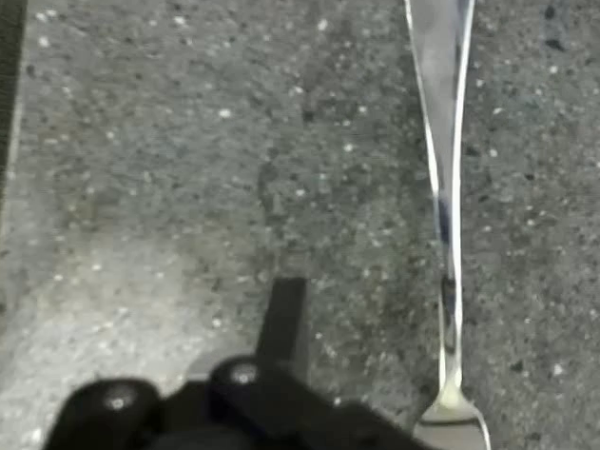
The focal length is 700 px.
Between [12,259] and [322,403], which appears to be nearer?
[322,403]

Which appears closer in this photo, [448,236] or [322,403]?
[322,403]

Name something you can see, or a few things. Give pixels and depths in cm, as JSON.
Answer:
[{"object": "silver fork", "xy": [448, 167], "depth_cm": 21.0}]

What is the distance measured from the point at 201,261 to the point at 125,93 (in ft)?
0.18

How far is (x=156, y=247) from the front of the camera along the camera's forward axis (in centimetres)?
21.5

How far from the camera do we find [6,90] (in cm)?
113.2

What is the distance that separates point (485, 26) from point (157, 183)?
109 mm

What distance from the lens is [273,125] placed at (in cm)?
21.1

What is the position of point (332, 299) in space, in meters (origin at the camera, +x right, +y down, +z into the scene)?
(0.010, 0.023, 0.216)

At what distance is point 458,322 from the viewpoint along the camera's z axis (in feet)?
0.70

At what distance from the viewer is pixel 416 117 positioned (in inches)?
8.25

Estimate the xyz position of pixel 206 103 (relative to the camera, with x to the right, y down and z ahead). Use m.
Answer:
(-0.027, -0.036, 0.211)

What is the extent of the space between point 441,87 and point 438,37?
15 mm

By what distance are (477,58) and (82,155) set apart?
0.12 m

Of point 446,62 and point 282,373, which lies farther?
point 446,62

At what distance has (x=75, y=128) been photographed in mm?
212

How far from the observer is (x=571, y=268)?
0.21 m

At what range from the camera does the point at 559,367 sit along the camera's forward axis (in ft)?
0.71
